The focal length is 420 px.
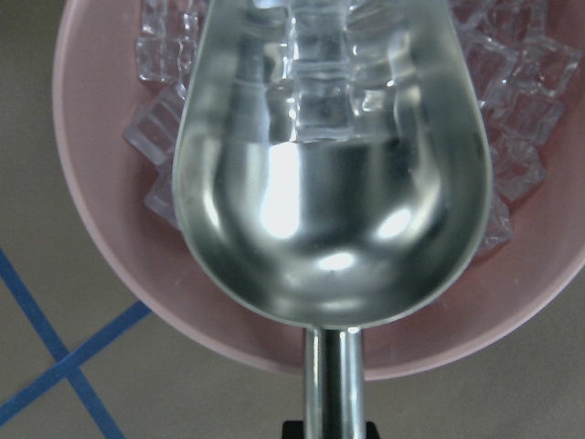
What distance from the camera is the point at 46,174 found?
0.254 meters

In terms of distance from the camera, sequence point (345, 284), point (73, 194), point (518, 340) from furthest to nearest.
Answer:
point (518, 340), point (73, 194), point (345, 284)

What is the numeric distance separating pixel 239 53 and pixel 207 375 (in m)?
0.174

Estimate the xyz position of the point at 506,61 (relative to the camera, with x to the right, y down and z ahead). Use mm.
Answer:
(83, -61, 165)

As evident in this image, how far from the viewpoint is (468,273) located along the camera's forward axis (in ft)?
0.534

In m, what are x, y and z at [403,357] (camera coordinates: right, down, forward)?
(0.036, 0.045, 0.137)

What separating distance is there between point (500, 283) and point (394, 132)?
0.065 m

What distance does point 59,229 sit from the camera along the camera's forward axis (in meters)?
0.252

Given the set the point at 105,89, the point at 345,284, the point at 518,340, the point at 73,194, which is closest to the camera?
the point at 345,284

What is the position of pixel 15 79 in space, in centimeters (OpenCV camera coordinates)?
(-17.1, -8.5, 25.9)

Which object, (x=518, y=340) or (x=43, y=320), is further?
(x=43, y=320)

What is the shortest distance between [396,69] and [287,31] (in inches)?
1.68

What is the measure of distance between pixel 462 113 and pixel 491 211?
44 mm

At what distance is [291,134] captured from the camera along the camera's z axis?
151 mm

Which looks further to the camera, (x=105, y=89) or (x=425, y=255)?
(x=105, y=89)

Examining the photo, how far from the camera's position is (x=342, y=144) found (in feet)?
0.488

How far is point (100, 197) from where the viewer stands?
0.161 meters

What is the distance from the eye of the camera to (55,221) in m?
0.253

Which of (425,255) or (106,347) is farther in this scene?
(106,347)

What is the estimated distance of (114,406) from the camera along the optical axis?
24.4 centimetres

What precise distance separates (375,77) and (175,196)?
8.5cm

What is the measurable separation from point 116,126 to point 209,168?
6.9 centimetres

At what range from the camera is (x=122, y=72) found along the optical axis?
0.182 m
